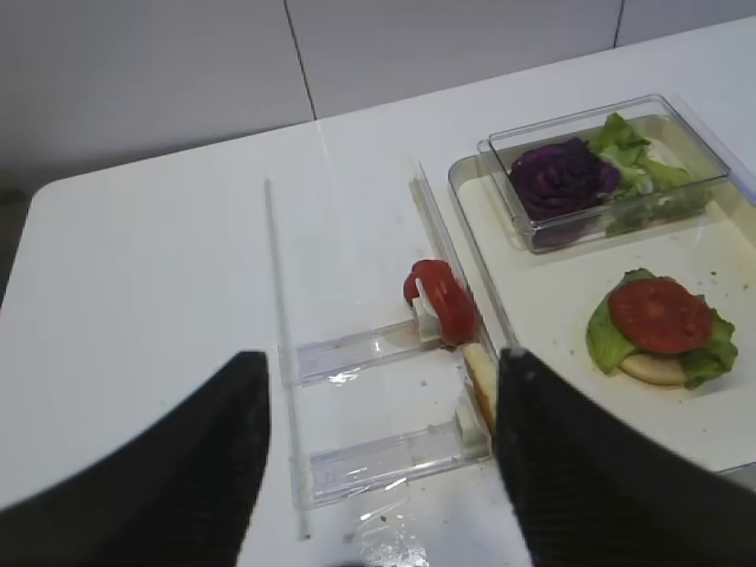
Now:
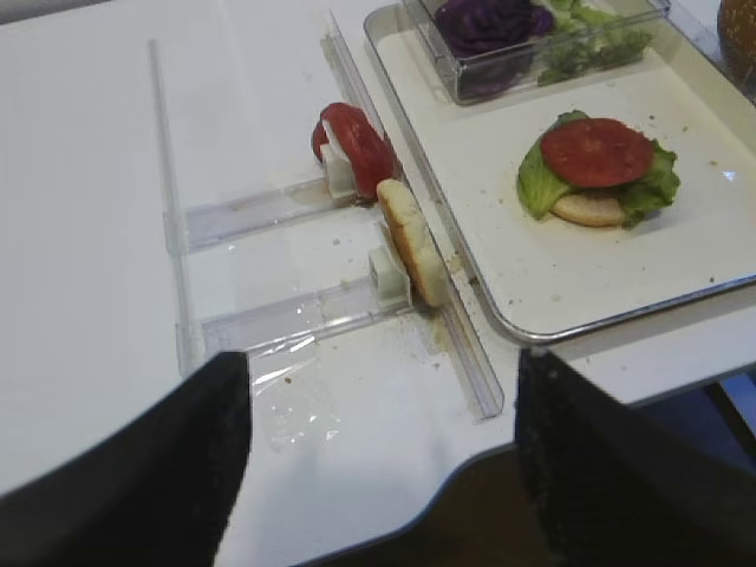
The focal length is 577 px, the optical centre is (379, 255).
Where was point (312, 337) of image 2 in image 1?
[403, 477]
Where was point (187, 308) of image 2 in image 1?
[298, 441]
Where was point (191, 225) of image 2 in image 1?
[301, 360]
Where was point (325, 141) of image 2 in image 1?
[416, 295]
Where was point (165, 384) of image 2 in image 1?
[281, 512]
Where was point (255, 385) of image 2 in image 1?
[357, 522]
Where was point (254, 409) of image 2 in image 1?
[355, 543]
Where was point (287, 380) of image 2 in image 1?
[382, 519]
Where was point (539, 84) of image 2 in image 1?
[607, 235]
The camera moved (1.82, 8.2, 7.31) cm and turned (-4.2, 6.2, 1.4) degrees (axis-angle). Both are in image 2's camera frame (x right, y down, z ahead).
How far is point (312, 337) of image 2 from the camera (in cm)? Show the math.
Match in image 1: (403, 477)
Lens distortion: small
With the camera's turn undone = (403, 477) rotated by (4.2, -6.2, -1.4) degrees = (345, 430)
Disparity in y = 430 - 337 = 93 px
Pixels from centre = 430 - 255 = 175 px
Depth = (focal length * move down - pixels from centre * move ahead) / disparity = (577 * 8.2 - 175 * 7.31) / 93 = (4731.4 - 1279.25) / 93 = 3452.15 / 93 = 37.1 cm
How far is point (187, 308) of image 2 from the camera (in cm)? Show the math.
Match in image 1: (298, 441)
Lens distortion: small
With the camera's turn undone = (298, 441) rotated by (4.2, -6.2, -1.4) degrees = (240, 401)
Disparity in y = 401 - 308 = 93 px
Pixels from centre = 401 - 255 = 146 px
Depth = (focal length * move down - pixels from centre * move ahead) / disparity = (577 * 8.2 - 146 * 7.31) / 93 = (4731.4 - 1067.26) / 93 = 3664.14 / 93 = 39.4 cm
